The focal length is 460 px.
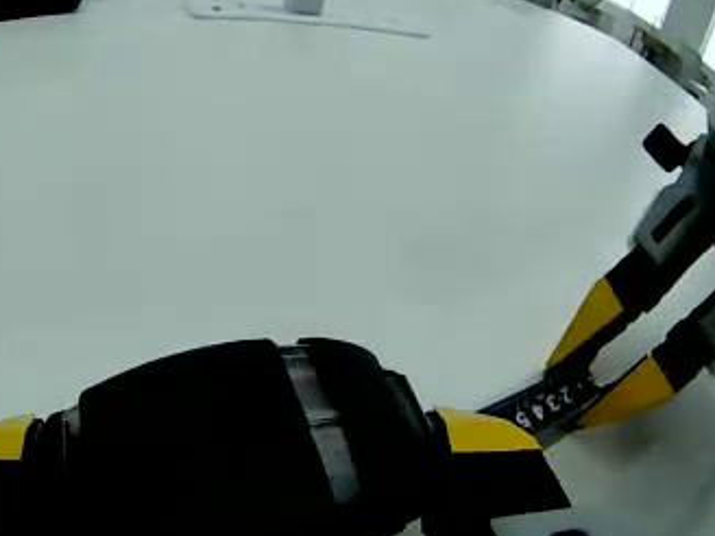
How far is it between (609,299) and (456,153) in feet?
0.529

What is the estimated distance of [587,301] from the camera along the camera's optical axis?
20.0 centimetres

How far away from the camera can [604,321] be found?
190 mm

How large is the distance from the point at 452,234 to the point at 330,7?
0.381m

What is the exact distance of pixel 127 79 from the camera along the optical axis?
0.264m

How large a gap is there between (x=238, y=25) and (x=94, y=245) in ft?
0.966

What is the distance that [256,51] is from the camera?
0.340 metres

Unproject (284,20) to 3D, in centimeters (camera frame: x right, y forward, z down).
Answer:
(-6.6, 41.0, -24.5)

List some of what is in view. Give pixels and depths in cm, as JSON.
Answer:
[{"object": "black tape measure case", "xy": [221, 521], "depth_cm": 6.3}]

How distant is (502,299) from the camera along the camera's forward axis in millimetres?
227

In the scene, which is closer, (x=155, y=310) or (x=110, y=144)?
(x=155, y=310)

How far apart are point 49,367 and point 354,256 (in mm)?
140

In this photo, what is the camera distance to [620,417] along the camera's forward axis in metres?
0.171

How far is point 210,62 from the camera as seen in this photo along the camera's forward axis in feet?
1.013

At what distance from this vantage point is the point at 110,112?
23.4 centimetres

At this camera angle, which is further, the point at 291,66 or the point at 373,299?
the point at 291,66

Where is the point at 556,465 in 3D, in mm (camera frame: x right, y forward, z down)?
(87, 171, 84)
